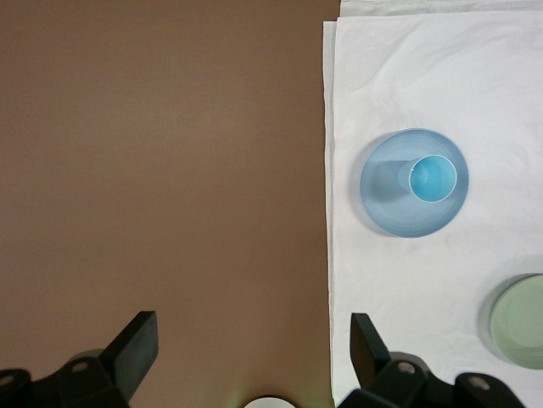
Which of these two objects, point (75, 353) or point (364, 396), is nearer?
point (364, 396)

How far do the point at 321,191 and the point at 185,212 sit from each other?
26.2cm

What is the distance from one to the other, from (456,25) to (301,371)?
0.71 meters

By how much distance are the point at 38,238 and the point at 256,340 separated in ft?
1.59

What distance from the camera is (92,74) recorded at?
1.948 feet

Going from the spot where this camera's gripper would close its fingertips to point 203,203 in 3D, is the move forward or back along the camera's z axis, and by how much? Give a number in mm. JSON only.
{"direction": "forward", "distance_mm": 464}

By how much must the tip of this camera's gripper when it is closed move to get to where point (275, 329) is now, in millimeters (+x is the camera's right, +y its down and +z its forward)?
(13, 185, 503)

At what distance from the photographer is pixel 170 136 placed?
23.96 inches

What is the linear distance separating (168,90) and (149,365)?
55.1cm

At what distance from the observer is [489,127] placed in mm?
587

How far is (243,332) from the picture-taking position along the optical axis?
2.200 ft

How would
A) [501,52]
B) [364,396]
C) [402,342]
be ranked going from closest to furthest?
1. [364,396]
2. [501,52]
3. [402,342]

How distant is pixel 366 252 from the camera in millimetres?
633

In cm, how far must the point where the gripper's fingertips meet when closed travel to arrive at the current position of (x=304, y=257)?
48.1

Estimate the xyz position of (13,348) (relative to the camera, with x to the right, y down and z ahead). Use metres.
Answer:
(-0.553, 0.297, 0.693)

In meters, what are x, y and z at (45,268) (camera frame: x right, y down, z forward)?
(-0.464, 0.123, 0.661)

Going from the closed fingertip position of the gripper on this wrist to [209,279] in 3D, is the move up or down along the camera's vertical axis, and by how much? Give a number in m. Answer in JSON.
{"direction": "down", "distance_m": 0.080}

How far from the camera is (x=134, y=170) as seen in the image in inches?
24.49

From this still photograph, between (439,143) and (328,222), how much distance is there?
9.62 inches

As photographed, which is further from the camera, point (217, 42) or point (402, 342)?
point (402, 342)

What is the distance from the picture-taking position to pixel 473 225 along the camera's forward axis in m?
0.62

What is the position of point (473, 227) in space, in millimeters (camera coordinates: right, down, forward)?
(379, 37, 619)

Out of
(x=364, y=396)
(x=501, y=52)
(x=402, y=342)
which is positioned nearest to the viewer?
(x=364, y=396)

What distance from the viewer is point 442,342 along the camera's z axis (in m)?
0.66

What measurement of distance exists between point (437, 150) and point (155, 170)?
520mm

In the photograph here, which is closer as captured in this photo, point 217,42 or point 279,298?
point 217,42

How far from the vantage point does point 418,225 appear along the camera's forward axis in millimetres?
609
